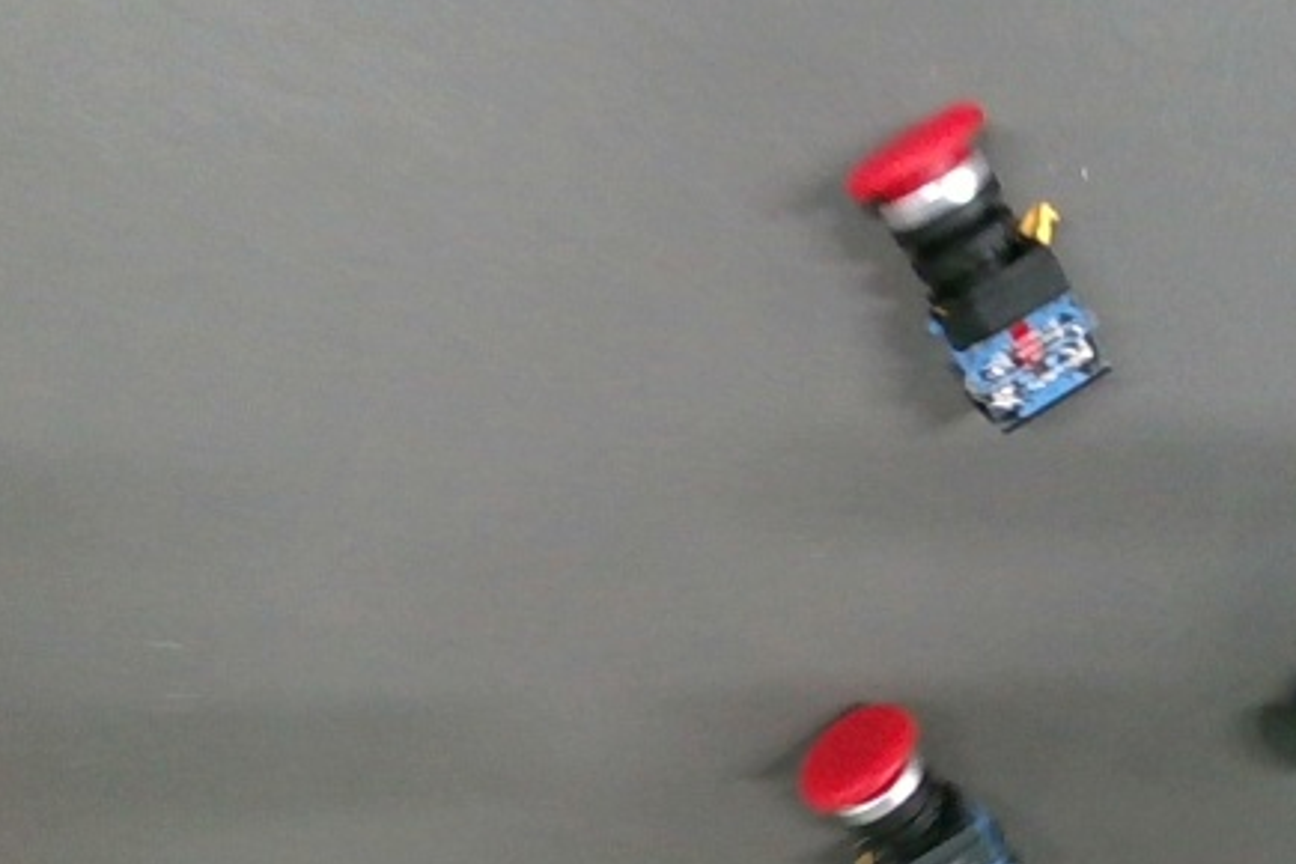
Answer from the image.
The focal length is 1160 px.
Q1. How wide does the hand have to open to take the red button at 868,749? Report lengths in cm.
A1. 3.9 cm.

